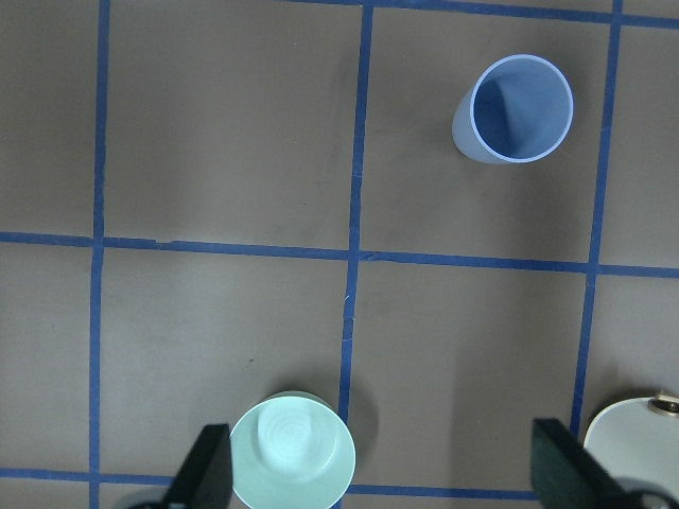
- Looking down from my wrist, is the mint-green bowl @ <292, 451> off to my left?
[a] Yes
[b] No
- [a] Yes
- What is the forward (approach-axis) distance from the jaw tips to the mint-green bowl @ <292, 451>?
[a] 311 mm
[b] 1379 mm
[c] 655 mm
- [a] 311 mm
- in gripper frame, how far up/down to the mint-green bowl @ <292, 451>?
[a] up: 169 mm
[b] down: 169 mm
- [b] down: 169 mm
